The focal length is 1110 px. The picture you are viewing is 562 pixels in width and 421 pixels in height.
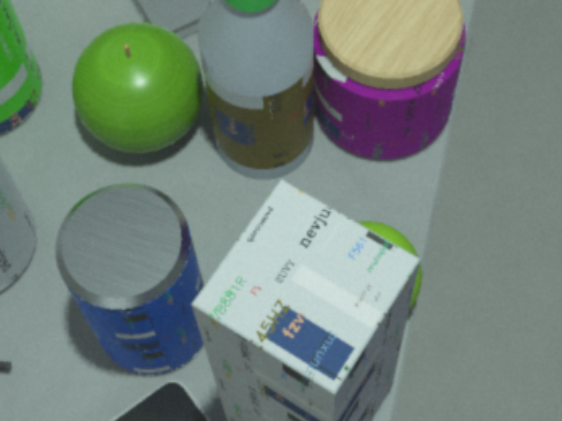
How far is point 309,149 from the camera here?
685 millimetres

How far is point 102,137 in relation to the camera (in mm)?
657

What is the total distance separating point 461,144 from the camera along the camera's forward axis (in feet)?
5.191

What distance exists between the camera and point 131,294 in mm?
527

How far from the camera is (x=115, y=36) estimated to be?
64.8 cm

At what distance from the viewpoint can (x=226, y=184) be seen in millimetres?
684
